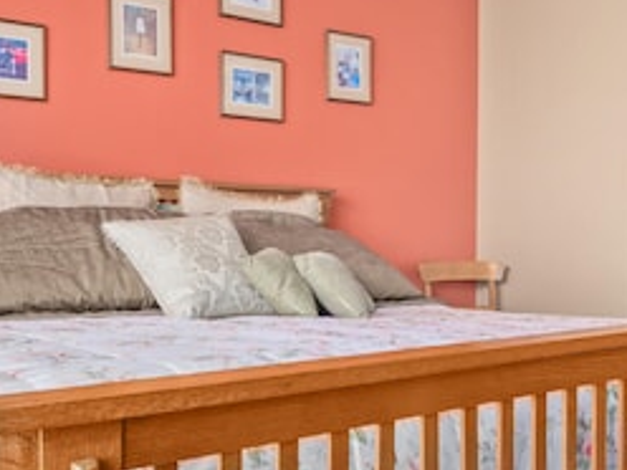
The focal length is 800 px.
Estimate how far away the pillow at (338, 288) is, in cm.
237.1
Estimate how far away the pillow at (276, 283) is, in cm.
228.7
